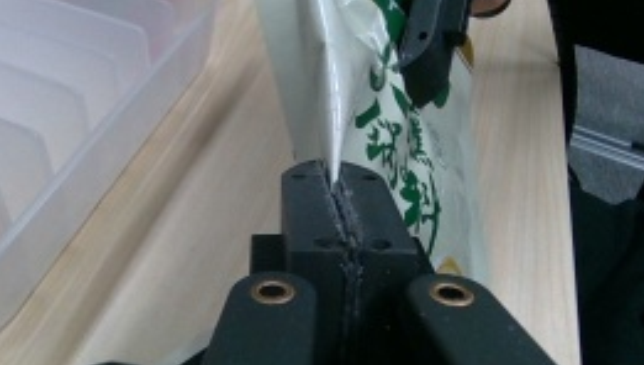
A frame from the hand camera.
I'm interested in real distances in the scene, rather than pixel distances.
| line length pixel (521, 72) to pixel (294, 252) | 0.347 meters. |
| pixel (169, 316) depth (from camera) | 0.211 meters. |
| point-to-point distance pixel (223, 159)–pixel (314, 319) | 0.218 meters. |
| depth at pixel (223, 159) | 0.275 meters. |
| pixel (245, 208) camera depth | 0.255 meters. |
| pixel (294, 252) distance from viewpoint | 0.076 meters. |
